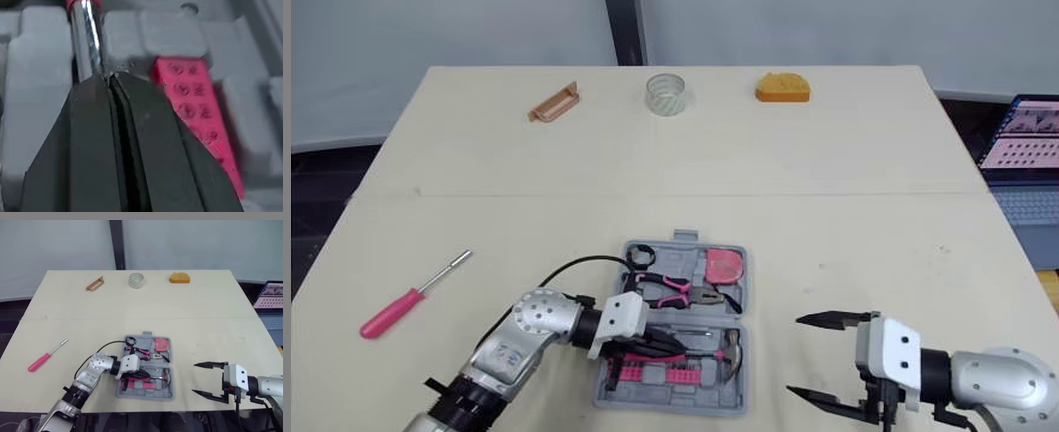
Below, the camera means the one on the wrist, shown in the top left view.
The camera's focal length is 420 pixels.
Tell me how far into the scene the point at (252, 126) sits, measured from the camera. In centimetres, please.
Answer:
13 centimetres.
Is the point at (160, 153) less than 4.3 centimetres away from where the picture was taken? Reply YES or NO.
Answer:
NO.
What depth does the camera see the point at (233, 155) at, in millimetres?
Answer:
126 millimetres.
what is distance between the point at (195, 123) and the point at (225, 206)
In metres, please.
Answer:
0.06 metres.
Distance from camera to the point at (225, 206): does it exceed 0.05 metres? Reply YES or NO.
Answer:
YES.
